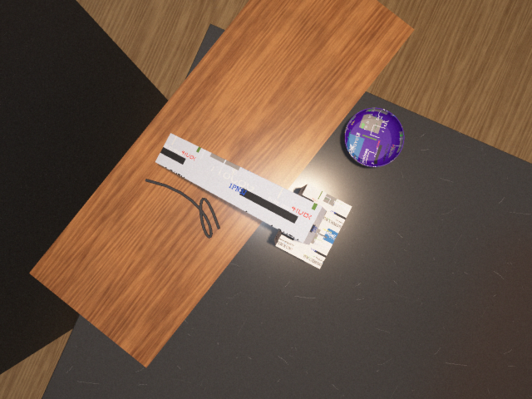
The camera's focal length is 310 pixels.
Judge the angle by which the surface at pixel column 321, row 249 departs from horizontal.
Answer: 0 deg
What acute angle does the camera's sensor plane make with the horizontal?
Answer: 1 deg
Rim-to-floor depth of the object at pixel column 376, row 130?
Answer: 18mm
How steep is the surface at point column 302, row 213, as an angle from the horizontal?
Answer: 22 deg
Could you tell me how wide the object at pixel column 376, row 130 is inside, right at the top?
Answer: 87mm
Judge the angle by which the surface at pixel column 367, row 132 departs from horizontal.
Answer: 0 deg
